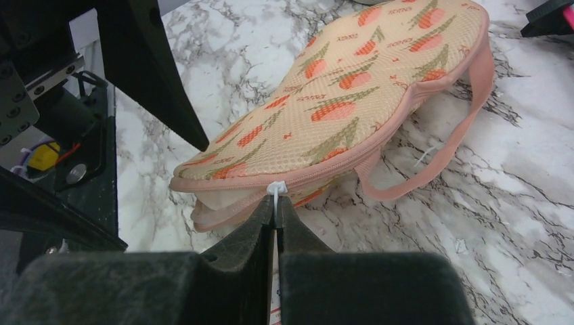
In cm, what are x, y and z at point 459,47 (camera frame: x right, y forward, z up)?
(12.6, 21.4, 8.6)

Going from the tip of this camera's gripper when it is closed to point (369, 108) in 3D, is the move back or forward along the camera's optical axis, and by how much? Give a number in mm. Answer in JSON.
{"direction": "forward", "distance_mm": 26}

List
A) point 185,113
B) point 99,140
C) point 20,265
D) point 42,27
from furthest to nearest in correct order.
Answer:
point 99,140, point 20,265, point 185,113, point 42,27

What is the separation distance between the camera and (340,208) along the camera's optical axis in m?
0.246

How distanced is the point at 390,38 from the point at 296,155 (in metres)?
0.172

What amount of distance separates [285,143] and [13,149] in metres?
0.525

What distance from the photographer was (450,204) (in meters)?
0.221

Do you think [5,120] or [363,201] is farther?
[363,201]

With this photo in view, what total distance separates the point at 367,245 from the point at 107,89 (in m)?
0.474

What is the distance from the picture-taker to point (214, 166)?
0.171m

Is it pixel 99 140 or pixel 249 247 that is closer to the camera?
pixel 249 247

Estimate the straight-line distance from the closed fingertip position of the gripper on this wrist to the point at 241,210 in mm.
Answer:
28

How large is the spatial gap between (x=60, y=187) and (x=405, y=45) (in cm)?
42.9

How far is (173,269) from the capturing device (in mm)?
33

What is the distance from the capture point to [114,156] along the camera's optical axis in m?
0.379

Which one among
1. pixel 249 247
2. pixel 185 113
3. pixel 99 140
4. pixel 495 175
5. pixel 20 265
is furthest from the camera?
pixel 99 140

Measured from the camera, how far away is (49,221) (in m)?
0.117

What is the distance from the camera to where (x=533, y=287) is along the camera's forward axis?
0.179 meters

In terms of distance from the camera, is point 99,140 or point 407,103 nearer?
point 407,103

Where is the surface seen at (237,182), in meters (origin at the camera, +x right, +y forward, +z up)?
(-0.027, 0.153, -0.009)

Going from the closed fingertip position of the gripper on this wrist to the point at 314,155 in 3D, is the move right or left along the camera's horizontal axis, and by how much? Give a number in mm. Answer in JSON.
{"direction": "right", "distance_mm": 20}

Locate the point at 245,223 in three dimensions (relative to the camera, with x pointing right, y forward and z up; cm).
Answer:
(-1.5, 10.3, -2.1)

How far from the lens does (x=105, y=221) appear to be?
323 mm

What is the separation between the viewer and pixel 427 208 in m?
0.225

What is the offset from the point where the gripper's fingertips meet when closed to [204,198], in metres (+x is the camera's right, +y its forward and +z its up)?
(-0.043, 0.024, -0.002)

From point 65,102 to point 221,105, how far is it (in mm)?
207

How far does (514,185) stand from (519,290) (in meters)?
0.075
